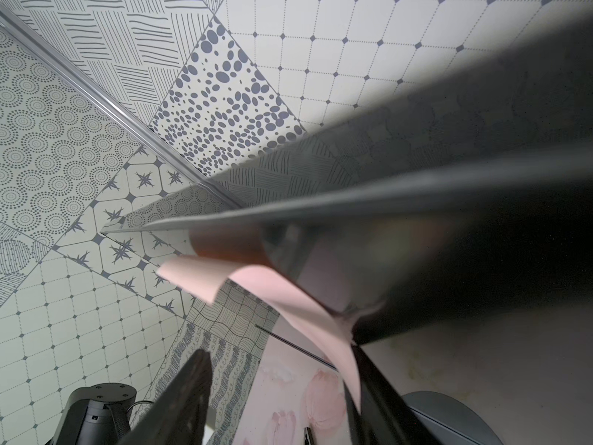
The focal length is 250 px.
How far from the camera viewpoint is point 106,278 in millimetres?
541

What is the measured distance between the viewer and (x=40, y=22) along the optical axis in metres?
0.46

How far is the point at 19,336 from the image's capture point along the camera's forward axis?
433 millimetres

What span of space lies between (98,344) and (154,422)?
64.4 cm

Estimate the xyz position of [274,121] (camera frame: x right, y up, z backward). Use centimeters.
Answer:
(-4.6, 18.5, -48.1)

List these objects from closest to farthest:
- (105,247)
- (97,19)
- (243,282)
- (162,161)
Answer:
(243,282) < (97,19) < (105,247) < (162,161)

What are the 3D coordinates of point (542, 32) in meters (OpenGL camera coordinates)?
(0.249, 0.180, -0.275)

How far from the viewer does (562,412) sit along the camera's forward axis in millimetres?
366

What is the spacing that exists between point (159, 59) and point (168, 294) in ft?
1.67

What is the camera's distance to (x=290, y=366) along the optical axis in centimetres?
68.0

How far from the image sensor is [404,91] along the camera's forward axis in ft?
1.18

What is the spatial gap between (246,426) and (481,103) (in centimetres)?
80.7

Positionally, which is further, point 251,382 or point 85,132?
point 251,382

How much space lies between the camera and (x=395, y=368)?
51.5cm

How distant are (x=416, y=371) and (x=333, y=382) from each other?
0.18 meters

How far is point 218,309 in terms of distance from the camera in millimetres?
722

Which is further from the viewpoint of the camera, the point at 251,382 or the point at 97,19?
the point at 251,382
